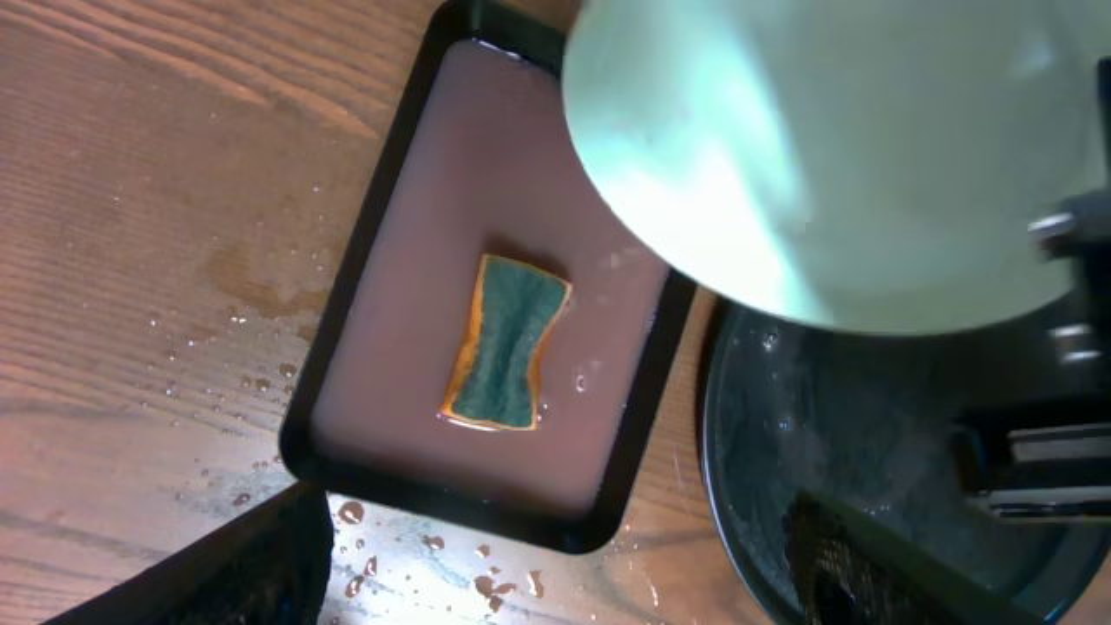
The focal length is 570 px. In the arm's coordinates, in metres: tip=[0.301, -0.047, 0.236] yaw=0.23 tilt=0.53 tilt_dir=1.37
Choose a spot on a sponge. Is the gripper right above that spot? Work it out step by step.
Sponge: pixel (518, 302)
Where the gripper would land: (458, 380)
Gap right in the picture: about 0.032 m
Gap up in the picture: about 0.045 m
Picture right, in the arm's axes = (cos(yaw), sin(yaw)) = (cos(0.23), sin(0.23)) = (0.974, 0.228)
Picture up, in the arm's axes = (-sin(yaw), cos(yaw)) = (-0.228, 0.974)
Move = gap right * picture right + gap up * picture up = 0.032 * (0.974, 0.228) + 0.045 * (-0.228, 0.974) = (0.021, 0.051) m
New position = tip + move = (0.301, -0.047) + (0.021, 0.051) = (0.322, 0.004) m
Distance to move = sqrt(0.021^2 + 0.051^2) = 0.055 m
Lined up (within 0.02 m)? 0.055 >= 0.02, so no
